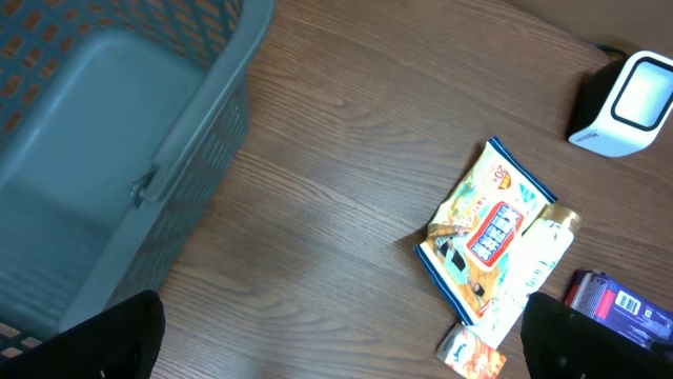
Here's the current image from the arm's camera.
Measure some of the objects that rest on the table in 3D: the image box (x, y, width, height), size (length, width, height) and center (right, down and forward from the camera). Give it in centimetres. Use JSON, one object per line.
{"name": "snack bag", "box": [414, 137, 142, 188], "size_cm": [22.6, 11.8, 5.1], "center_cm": [19.7, 5.2, 46.0]}
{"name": "white bottle", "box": [468, 204, 112, 144], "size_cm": [20.8, 5.3, 5.4], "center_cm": [24.7, 11.1, 45.9]}

